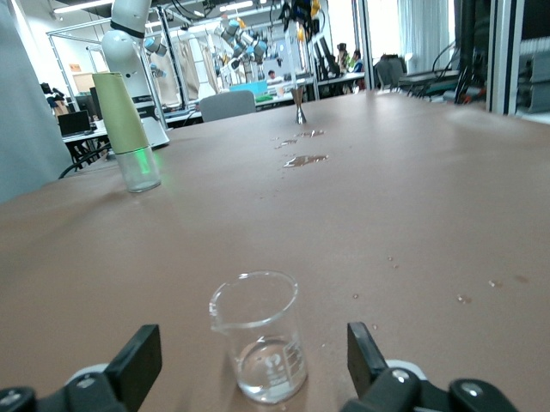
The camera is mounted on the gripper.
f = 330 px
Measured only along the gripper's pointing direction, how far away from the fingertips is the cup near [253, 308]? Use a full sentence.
In the gripper's forward direction, the gap from the tips to the cup near [253, 308] measures 0.041 meters.
